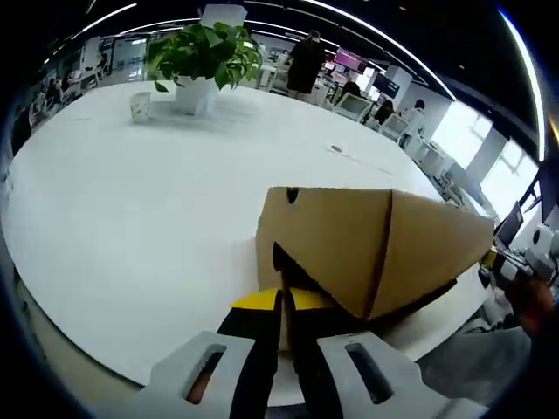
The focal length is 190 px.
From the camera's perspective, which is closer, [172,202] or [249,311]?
[249,311]

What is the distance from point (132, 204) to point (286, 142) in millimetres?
404

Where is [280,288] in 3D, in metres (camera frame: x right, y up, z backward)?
(-0.004, -0.054, -0.115)

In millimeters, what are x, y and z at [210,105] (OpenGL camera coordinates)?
(-239, 322, -479)

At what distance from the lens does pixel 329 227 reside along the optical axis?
81mm

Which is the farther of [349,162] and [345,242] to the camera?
[349,162]

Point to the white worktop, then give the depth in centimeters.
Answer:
(131,227), 19.0 centimeters

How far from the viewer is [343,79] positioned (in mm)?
2713

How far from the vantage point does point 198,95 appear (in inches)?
16.34

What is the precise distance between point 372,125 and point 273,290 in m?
3.61

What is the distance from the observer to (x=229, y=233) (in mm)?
243

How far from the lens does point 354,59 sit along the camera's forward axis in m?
2.33

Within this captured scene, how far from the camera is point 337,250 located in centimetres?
7.4

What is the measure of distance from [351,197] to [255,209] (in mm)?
231

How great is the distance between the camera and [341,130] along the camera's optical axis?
76.1cm

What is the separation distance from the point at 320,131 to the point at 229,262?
59.8 centimetres

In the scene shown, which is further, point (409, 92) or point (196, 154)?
point (409, 92)

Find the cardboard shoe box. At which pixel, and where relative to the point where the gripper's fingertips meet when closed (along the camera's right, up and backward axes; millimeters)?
(376, 249), offset (33, 37, 69)

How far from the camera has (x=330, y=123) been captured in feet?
2.60
